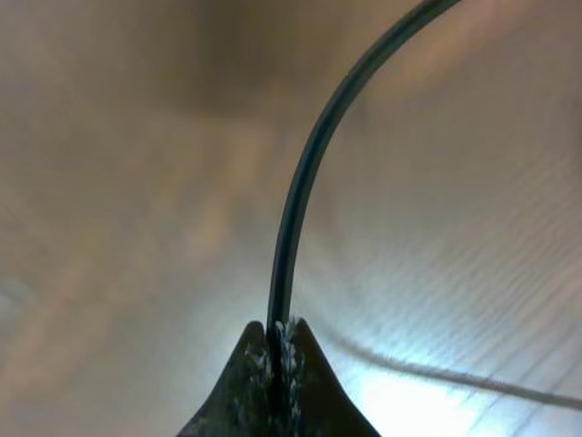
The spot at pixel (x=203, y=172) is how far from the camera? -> ~187 mm.
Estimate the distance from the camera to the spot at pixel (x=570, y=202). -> ~185 mm.
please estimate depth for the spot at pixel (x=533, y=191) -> ~184 mm.
